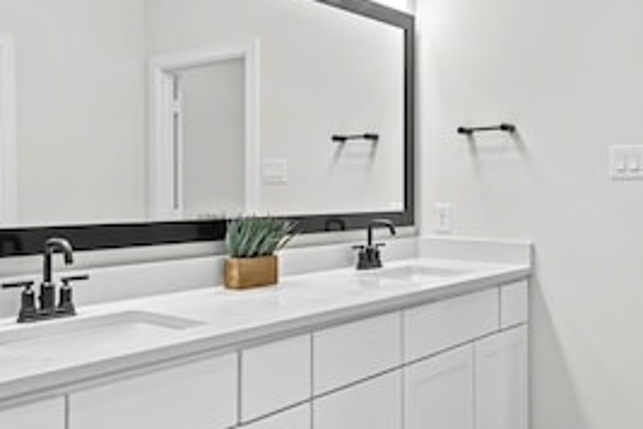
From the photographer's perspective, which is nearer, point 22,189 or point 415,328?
point 22,189

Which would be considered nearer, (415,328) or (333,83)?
(415,328)

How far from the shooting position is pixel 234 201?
7.93 ft

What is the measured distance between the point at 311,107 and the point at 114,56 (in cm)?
92

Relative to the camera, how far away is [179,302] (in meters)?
2.02

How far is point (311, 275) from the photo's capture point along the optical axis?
8.63ft

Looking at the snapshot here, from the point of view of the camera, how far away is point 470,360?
8.39 ft

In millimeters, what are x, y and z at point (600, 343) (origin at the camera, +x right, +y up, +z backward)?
(1045, -481, -2829)

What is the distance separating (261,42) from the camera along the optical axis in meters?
2.53

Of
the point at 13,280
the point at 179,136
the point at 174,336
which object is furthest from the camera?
the point at 179,136

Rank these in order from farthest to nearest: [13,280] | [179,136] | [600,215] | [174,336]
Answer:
[600,215] → [179,136] → [13,280] → [174,336]

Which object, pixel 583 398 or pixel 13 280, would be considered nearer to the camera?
pixel 13 280

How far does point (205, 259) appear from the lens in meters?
2.27

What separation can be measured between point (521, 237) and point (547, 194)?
21cm

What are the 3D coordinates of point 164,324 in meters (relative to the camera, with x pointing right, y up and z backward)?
(-0.39, -0.27, -1.80)

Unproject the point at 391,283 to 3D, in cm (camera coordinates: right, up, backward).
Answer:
(22, -22, -242)

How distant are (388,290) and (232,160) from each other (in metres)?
0.67

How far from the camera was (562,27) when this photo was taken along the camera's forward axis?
9.42 ft

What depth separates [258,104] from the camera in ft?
8.26

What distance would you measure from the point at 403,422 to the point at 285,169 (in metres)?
0.97

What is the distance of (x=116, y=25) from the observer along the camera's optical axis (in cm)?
203

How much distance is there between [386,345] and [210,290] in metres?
0.56

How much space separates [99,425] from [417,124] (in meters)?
2.25
